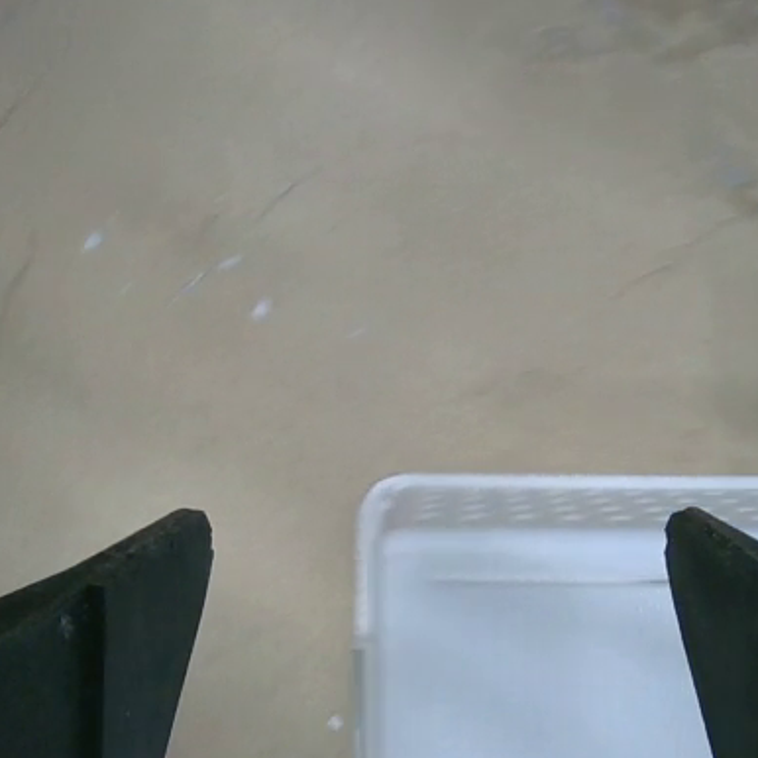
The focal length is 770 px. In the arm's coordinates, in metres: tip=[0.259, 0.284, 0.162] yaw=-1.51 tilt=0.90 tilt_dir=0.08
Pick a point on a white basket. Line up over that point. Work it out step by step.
White basket: at (533, 749)
Spot straight below the gripper: (451, 486)
Offset right in the picture ≈ 0.025 m
Offset up in the picture ≈ -0.071 m
Picture right, in the arm's axes = (cos(yaw), sin(yaw)) = (cos(-1.51), sin(-1.51)) = (0.061, -0.998)
Picture up, in the arm's axes = (-sin(yaw), cos(yaw)) = (0.998, 0.061)
Move = offset right × picture right + offset up × picture up = 0.025 × (0.061, -0.998) + (-0.071) × (0.998, 0.061) = (-0.069, -0.029) m
Target = tip + move = (0.259, 0.284) + (-0.069, -0.029) = (0.190, 0.255) m
Length of the move = √((-0.069)² + (-0.029)²) = 0.075 m
Lined up already (within 0.02 m)? 0.075 ≥ 0.02, so no
